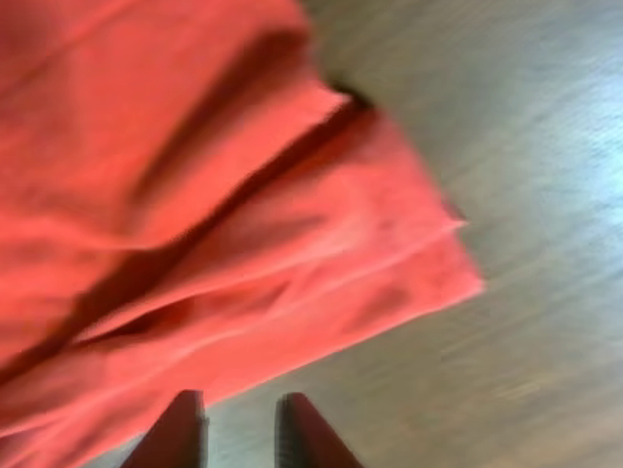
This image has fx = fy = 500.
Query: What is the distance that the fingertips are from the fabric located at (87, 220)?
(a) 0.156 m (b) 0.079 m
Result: a
